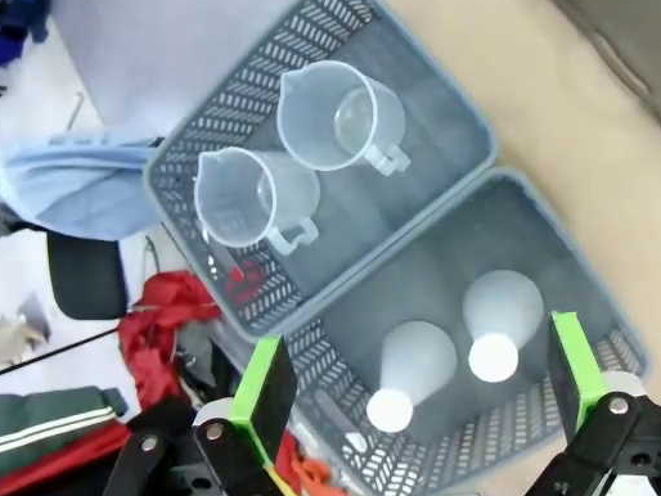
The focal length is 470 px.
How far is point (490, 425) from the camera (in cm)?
45.6
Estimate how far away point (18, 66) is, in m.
2.113
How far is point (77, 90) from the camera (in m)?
1.911
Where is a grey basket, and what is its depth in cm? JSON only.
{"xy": [261, 288], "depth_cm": 49.6}
